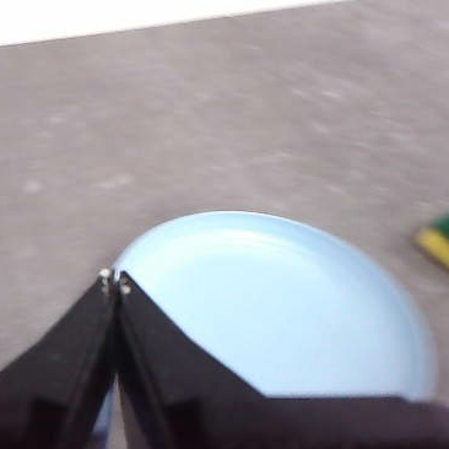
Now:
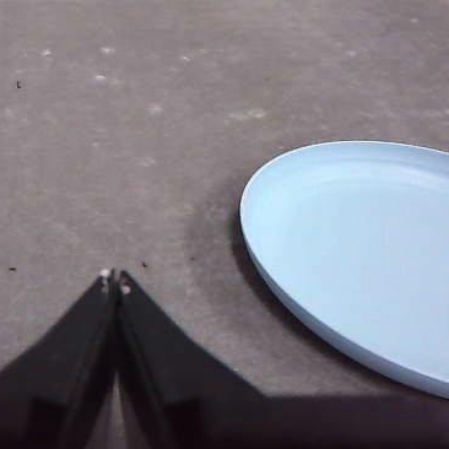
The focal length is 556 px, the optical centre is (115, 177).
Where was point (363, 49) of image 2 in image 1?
[214, 90]
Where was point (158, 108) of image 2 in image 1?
[35, 185]
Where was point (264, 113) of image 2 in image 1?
[130, 178]
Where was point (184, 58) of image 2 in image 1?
[55, 119]
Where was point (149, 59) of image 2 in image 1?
[22, 125]
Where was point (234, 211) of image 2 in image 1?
hidden
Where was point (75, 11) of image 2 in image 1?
out of view
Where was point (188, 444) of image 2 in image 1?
on the gripper
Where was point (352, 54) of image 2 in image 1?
[204, 97]
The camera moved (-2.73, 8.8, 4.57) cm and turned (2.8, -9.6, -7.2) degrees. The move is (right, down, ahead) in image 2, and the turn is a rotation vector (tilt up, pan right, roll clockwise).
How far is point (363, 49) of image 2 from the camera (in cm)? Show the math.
Match in image 1: (214, 90)
Lens distortion: small
Corrected for the turn = (214, 90) rotated by (-2.8, 9.6, 7.2) degrees = (322, 134)
Disparity in y = 134 - 49 = 85 px
Pixels from centre = 134 - 177 = -43 px
Depth = (focal length × move down - pixels from centre × move ahead) / disparity = (556 × 8.8 - (-43) × 4.57) / 85 = (4892.8 - (-196.51)) / 85 = 5089.31 / 85 = 59.9 cm
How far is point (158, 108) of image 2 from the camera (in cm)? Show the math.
Match in image 1: (35, 185)
Lens distortion: small
Corrected for the turn = (35, 185) rotated by (-2.8, 9.6, 7.2) degrees = (126, 208)
Disparity in y = 208 - 108 = 100 px
Pixels from centre = 208 - 177 = 31 px
Depth = (focal length × move down - pixels from centre × move ahead) / disparity = (556 × 8.8 - 31 × 4.57) / 100 = (4892.8 - 141.67) / 100 = 4751.13 / 100 = 47.5 cm
